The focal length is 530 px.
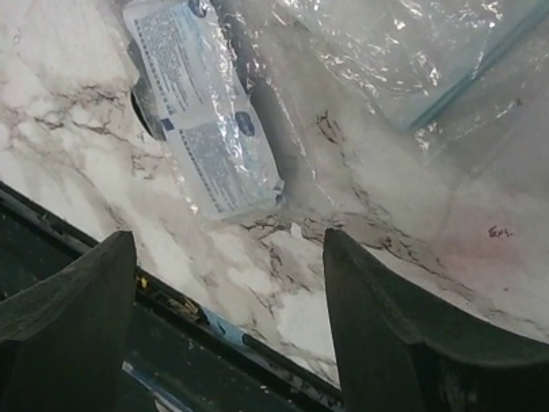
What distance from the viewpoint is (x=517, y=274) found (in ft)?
0.597

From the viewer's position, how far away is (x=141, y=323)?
0.340m

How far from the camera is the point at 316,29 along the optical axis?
0.183m

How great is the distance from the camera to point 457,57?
16.1 centimetres

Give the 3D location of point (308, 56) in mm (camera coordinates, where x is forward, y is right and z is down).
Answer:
(194, 12, -55)

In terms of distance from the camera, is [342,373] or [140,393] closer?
[342,373]

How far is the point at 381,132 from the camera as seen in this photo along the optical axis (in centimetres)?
19.0

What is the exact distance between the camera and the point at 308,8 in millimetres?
181

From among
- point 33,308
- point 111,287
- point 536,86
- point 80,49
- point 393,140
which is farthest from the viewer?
point 80,49

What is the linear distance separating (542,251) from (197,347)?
0.665 feet

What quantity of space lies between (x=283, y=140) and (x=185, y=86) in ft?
0.153

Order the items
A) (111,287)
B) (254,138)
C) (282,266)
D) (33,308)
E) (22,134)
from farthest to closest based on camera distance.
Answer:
(22,134) > (282,266) > (254,138) > (111,287) > (33,308)

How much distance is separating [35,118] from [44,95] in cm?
2.2

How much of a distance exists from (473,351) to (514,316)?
0.138 m

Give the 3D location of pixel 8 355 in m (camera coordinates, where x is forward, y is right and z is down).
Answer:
(0.071, -0.036, 0.020)

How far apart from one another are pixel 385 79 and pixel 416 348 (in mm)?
124

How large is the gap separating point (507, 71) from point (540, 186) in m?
0.037

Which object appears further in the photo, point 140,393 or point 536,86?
point 140,393

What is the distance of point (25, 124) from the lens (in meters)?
0.333

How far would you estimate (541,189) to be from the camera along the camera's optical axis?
6.56 inches

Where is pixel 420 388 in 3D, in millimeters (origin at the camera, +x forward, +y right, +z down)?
(66, 17, 22)

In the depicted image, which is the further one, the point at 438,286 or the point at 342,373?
the point at 438,286

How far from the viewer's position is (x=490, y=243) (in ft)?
0.601
